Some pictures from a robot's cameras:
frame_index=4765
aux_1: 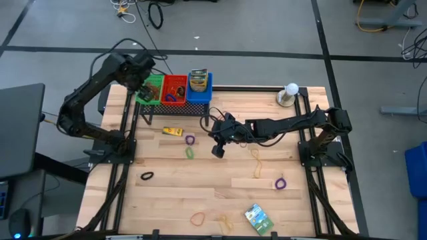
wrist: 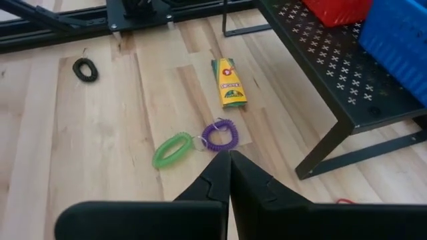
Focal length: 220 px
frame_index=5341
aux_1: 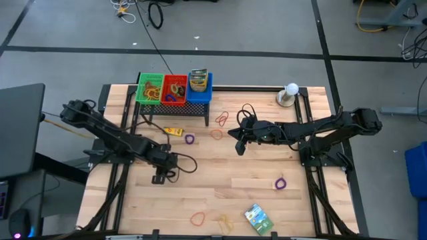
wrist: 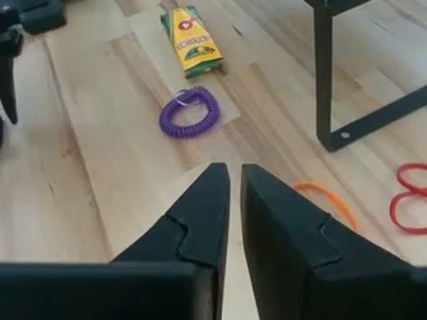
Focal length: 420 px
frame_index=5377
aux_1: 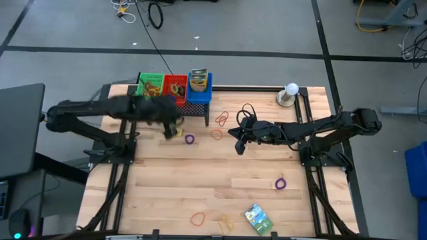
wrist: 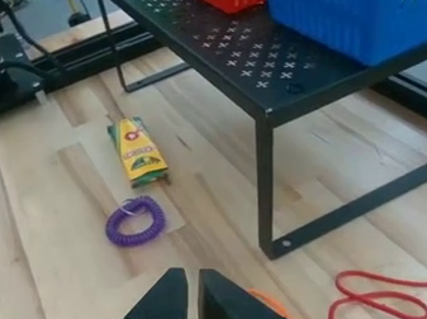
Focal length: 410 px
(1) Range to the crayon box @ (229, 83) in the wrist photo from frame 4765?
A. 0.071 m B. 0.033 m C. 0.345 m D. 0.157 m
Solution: C. 0.345 m
